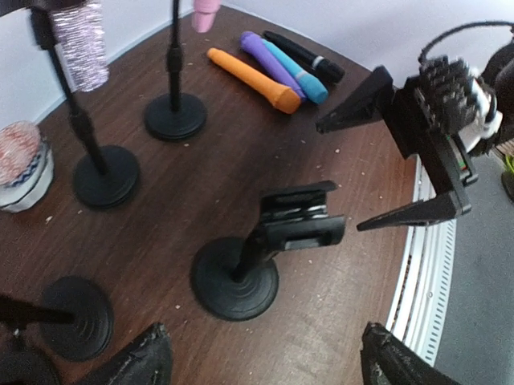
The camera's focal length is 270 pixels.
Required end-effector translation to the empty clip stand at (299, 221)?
Move 1.9 centimetres right, 0.9 centimetres up and 7.8 centimetres forward.

